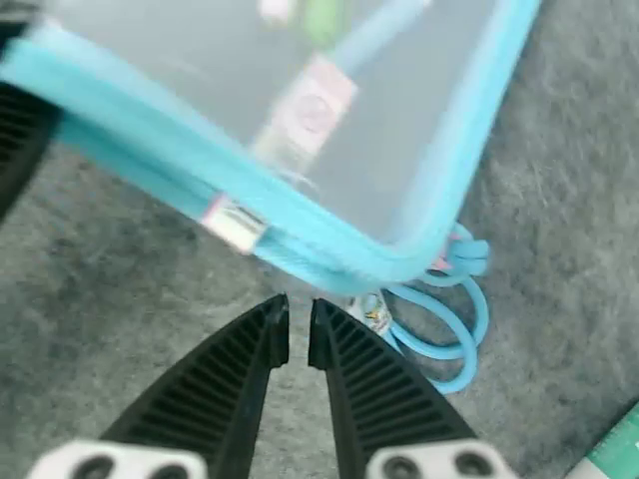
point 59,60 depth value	12.4 centimetres
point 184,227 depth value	19.9 centimetres
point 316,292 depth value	20.6 centimetres
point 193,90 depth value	19.1 centimetres
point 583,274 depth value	21.4 centimetres
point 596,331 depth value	21.8 centimetres
